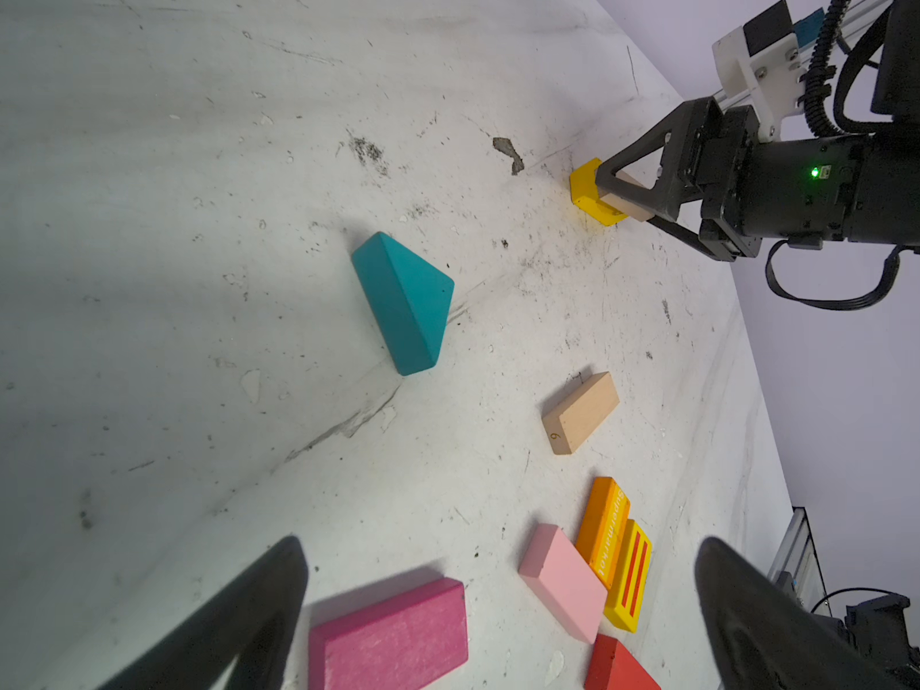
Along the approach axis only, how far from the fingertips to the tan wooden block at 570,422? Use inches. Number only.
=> 5.5
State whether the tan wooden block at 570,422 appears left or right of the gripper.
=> right
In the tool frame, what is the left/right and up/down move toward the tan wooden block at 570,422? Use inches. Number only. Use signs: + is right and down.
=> 1.7, 2.7
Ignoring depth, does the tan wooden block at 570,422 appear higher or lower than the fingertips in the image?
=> higher
